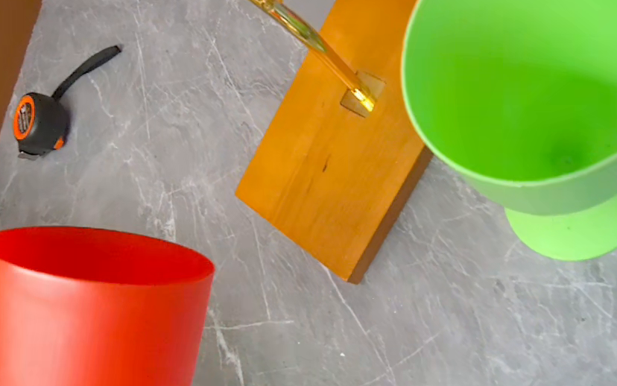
Is the spot at pixel 497,320 less than 6 inches away from where the picture was taken?
[A] No
[B] Yes
A

Along the viewing direction, how far away is the spot at pixel 474,338?
[A] 7.0 inches
[B] 4.3 inches
[C] 11.5 inches
[D] 2.6 inches
C

What is the direct line distance between the spot at pixel 474,338 and the spot at pixel 176,133?
[A] 12.3 inches
[B] 6.4 inches
[C] 3.3 inches
A

